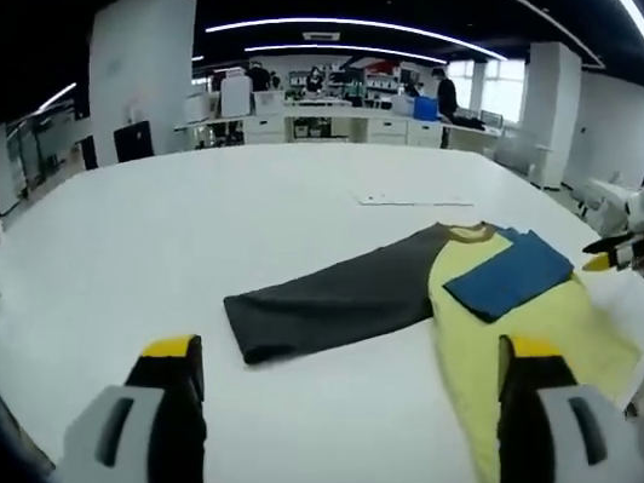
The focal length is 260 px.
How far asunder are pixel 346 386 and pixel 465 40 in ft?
20.93

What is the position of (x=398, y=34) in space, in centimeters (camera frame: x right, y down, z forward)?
(172.1, -502.9, 447.2)

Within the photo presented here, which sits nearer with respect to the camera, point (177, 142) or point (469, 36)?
point (177, 142)

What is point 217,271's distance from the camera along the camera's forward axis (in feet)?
1.17

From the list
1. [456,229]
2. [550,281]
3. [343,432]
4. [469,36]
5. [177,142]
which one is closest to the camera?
[343,432]

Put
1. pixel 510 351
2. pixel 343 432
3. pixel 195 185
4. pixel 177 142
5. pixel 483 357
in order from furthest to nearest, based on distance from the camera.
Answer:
pixel 177 142 → pixel 195 185 → pixel 483 357 → pixel 343 432 → pixel 510 351

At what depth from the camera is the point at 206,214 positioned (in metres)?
0.50

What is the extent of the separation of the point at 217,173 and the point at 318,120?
14.647 feet

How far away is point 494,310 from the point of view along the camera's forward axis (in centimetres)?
27.1

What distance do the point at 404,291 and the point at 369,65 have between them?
283.71 inches

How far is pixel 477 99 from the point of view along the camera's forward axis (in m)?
4.88

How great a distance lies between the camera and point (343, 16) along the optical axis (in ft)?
11.08

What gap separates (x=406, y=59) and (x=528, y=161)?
5392mm

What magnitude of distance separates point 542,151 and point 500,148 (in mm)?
1347

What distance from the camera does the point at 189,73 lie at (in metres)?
2.27

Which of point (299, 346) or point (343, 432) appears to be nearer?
point (343, 432)

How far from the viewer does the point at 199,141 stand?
8.097 ft

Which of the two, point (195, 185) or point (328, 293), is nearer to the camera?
point (328, 293)

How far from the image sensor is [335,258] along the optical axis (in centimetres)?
38.6

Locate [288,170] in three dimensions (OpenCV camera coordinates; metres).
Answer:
(-0.100, -0.209, 0.729)

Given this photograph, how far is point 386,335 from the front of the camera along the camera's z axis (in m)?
0.27

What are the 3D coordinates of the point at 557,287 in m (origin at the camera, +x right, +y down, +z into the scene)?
(0.398, 0.086, 0.292)

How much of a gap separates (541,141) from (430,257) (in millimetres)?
4450
